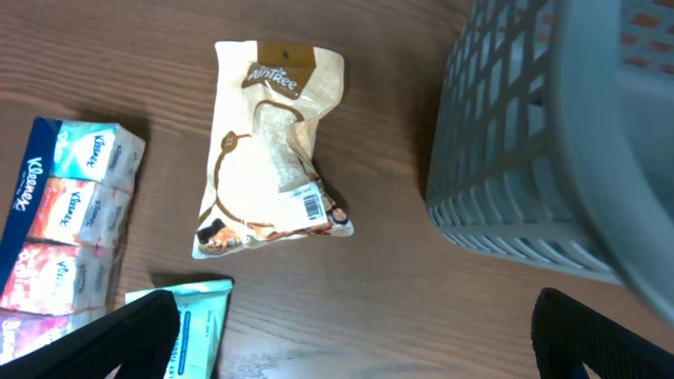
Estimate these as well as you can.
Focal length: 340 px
Swiping the teal wipes packet seen at x=202, y=298 away from the gripper: left or right, from the camera's view?

left

Would rotating the camera to the right push the teal wipes packet seen at x=202, y=298 further from the centre of view?

yes

